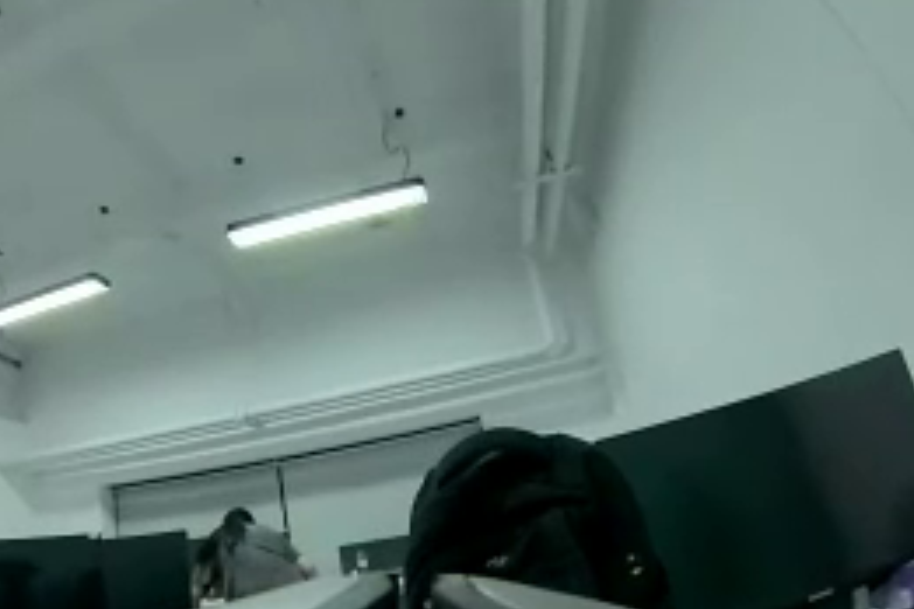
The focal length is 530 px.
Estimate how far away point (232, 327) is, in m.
4.12
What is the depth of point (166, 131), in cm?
273.9
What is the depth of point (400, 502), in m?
4.03
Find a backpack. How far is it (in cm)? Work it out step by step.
Location: (520, 509)
Opposite edges: (411, 520), (643, 523)
Apparent size = √((643 − 411)² + (523 − 520)²) = 232 px
Physical size ≈ 29.4 cm
Distance from the camera = focal length × physical size / apparent size = 530 × 29.4 / 232 = 67.2 cm
